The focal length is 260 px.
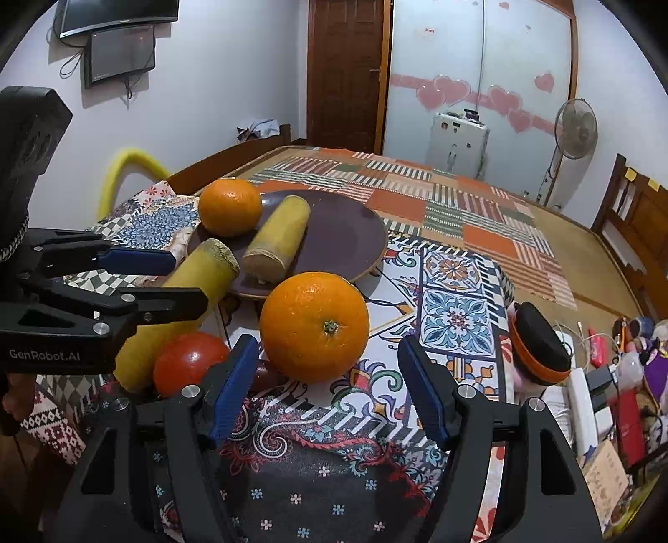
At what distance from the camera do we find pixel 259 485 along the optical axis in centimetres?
9.8

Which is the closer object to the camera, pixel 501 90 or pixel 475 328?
pixel 475 328

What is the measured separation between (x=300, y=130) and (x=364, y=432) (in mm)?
3060

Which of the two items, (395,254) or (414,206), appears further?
(414,206)

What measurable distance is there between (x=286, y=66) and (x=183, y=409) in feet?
9.338

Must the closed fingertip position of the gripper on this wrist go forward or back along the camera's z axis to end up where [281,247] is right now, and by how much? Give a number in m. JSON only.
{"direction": "forward", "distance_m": 0.065}

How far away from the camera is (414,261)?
0.250 meters

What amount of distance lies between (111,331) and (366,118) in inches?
109.55

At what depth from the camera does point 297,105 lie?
2.383m

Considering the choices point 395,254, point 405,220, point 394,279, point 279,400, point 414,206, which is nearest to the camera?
point 279,400

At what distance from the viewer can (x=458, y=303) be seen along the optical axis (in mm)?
205

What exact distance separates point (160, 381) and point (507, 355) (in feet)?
0.770

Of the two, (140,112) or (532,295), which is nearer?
(532,295)

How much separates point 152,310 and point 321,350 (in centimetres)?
8.4

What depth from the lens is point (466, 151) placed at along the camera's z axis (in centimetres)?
132.7

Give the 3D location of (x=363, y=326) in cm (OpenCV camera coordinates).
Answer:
(2.0, 2.7, 13.8)

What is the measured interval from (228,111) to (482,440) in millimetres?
2102

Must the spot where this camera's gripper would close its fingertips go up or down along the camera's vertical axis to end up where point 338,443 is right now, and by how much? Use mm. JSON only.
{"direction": "down", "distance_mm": 56}

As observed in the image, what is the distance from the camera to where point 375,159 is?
1132 mm

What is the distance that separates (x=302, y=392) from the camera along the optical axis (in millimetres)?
146

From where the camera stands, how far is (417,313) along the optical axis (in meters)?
0.197

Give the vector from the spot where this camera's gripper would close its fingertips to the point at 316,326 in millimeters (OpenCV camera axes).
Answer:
(-6, -12, -3)

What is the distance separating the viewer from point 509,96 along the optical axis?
3.853 ft

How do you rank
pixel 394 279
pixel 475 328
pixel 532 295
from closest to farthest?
pixel 475 328 < pixel 394 279 < pixel 532 295

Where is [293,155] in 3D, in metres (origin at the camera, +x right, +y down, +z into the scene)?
(-0.158, -0.591, 1.154)

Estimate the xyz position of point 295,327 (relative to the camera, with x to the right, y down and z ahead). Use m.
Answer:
(-0.015, 0.025, 0.125)

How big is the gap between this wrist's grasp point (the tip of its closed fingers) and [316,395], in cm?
4.0
